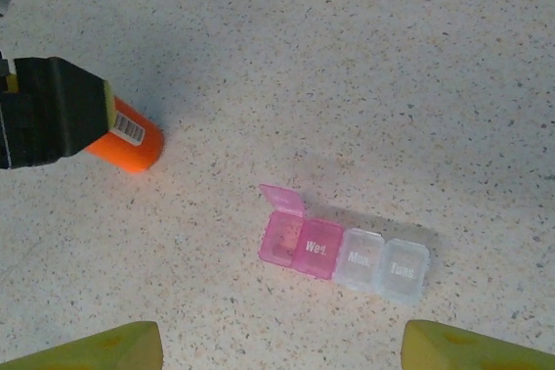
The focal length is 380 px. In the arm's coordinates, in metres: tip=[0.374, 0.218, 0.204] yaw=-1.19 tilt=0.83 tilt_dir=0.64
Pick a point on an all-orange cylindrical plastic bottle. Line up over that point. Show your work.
All-orange cylindrical plastic bottle: pixel (135, 141)
Going straight down, the gripper lands at: (354, 333)
Offset right in the image ≈ -0.166 m
Offset up in the image ≈ 0.154 m
Image right, in the arm's axes = (cos(yaw), sin(yaw)) = (cos(-1.19), sin(-1.19)) = (0.372, -0.928)
Image up, in the arm's axes = (-sin(yaw), cos(yaw)) = (0.928, 0.372)
Move = offset right * image right + offset up * image up = -0.166 * (0.372, -0.928) + 0.154 * (0.928, 0.372) = (0.081, 0.211) m
New position = tip + move = (0.374, 0.218) + (0.081, 0.211) = (0.455, 0.429) m
Distance to move = sqrt(0.081^2 + 0.211^2) = 0.226 m
Already lined up (within 0.02 m)? 0.226 >= 0.02, so no
